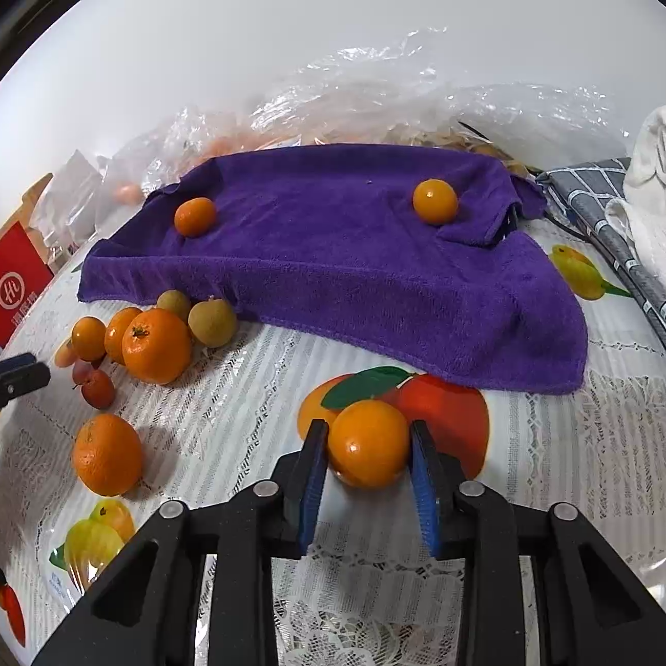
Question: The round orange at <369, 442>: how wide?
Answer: 2.7 cm.

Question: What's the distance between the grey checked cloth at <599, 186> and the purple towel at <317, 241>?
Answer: 25.9 cm.

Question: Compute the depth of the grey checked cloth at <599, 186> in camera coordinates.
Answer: 20.3 cm.

